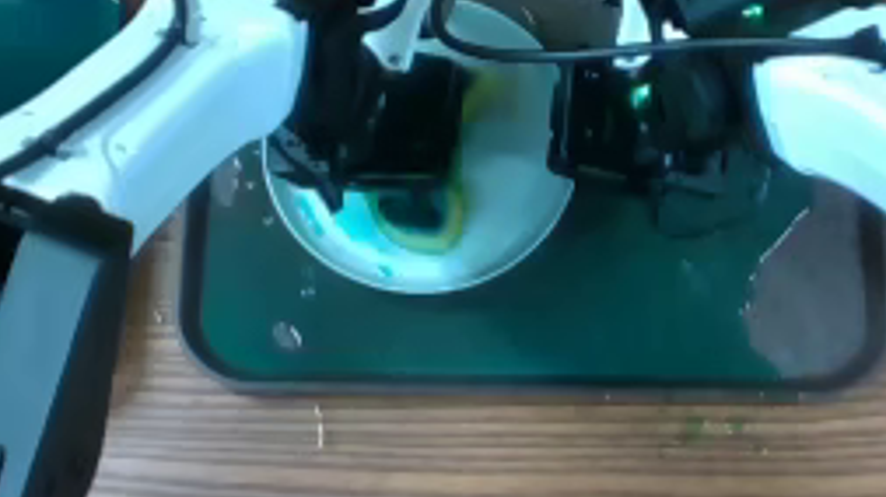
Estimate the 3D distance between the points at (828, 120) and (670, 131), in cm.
17.6
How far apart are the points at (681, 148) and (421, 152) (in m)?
0.131
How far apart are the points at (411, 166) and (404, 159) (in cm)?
0.6
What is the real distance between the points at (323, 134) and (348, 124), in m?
0.015
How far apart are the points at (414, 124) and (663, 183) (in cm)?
13.6
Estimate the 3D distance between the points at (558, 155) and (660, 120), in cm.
6.2
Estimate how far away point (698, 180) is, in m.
0.854
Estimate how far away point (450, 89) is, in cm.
82.2
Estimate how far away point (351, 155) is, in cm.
81.3
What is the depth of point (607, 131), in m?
0.837
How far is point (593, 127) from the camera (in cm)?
83.4
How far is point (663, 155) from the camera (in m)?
0.816
